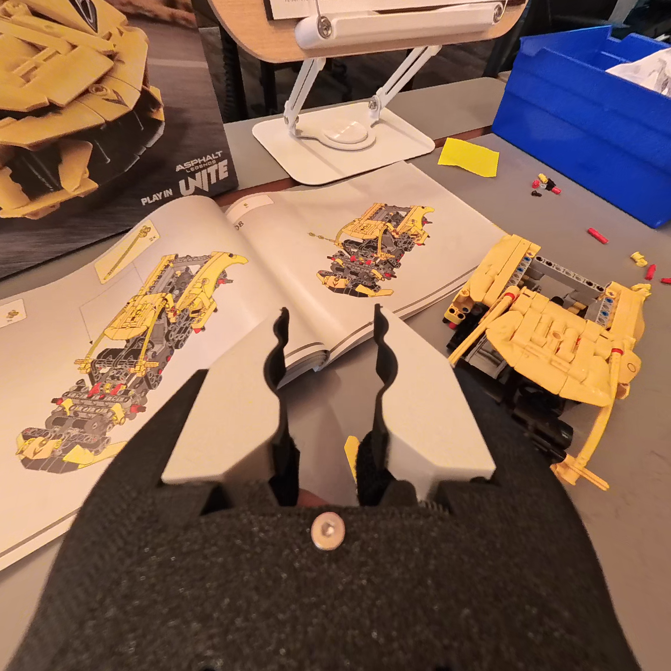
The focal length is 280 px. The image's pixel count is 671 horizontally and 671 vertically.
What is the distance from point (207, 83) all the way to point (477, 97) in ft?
1.643

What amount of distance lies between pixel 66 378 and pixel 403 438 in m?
0.239

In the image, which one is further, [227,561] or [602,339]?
[602,339]

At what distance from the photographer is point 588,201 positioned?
14.11 inches

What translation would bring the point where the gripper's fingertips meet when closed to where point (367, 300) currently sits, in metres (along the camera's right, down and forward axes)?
(0.026, -0.014, 0.079)

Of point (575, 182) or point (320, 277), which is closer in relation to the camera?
point (320, 277)

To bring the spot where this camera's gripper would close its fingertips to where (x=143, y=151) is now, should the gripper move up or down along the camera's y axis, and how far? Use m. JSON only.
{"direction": "up", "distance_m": 0.144}

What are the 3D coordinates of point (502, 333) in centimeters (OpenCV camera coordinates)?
(9.7, -0.1, 16.3)

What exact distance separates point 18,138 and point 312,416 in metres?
0.277

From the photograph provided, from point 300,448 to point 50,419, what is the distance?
16.2 cm

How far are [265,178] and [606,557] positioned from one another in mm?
437

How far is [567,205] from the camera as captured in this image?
0.351 metres

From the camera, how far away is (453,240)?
30.0 centimetres

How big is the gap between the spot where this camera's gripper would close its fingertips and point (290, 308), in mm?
60

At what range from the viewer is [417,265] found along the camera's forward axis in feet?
0.906

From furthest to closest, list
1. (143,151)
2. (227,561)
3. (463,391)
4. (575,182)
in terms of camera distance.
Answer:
(575,182)
(143,151)
(463,391)
(227,561)

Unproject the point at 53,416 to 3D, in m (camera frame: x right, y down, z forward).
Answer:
(-0.183, 0.053, 0.183)

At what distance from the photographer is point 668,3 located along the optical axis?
1.424 m

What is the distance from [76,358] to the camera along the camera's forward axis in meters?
0.202

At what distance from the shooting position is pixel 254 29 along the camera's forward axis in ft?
0.689

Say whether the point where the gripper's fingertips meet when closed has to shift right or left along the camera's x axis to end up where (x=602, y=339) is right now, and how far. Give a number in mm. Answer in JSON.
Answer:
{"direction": "right", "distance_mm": 156}

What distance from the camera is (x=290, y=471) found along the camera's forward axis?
0.178 metres

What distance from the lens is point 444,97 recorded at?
0.499m

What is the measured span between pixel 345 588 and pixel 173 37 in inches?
13.24

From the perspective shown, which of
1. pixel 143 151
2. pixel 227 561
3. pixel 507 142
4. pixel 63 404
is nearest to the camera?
pixel 227 561

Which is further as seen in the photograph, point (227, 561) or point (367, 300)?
point (367, 300)

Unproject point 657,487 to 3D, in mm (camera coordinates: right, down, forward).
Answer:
(214, 101, 187)
